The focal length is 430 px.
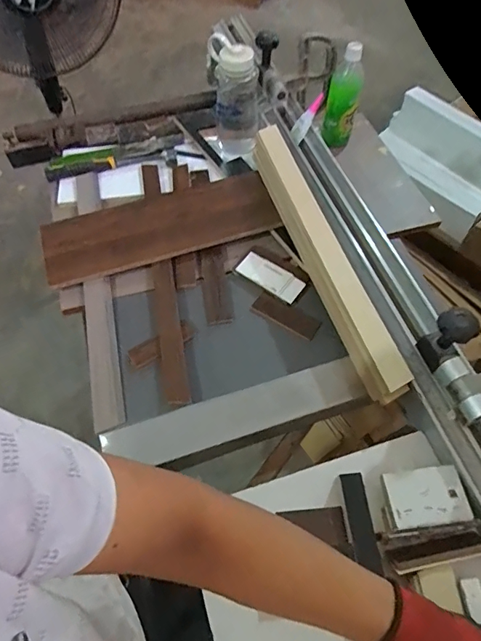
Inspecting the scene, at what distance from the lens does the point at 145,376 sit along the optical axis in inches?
27.32

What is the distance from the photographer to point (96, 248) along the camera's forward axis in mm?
823

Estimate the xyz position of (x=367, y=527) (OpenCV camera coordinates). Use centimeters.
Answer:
(15.2, 24.9, 51.6)

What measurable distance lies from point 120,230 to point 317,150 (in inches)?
16.13

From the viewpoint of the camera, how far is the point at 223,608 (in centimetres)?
48.6

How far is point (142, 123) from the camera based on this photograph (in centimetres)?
99.6

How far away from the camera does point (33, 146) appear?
1033 millimetres

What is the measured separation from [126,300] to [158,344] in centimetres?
10.8

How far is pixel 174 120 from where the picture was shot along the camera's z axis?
1.00 m

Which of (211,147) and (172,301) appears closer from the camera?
(172,301)

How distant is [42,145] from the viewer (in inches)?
40.75

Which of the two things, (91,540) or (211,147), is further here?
(211,147)

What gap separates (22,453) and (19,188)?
2296mm

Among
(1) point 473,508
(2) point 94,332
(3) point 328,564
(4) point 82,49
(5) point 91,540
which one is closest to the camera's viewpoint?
(5) point 91,540

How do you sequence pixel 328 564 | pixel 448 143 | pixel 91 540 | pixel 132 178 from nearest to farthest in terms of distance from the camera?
pixel 91 540
pixel 328 564
pixel 132 178
pixel 448 143

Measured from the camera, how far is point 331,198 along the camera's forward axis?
31.38 inches

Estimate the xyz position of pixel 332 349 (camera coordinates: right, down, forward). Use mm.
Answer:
(151, 48, 706)

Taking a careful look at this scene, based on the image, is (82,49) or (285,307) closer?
(285,307)

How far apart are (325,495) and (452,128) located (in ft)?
5.40

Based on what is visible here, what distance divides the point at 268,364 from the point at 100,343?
0.933 ft

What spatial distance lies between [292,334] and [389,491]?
0.961 feet

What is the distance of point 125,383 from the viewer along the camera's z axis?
69.2 cm

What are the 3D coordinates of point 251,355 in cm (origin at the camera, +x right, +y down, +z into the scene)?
(1.8, 5.9, 72.2)
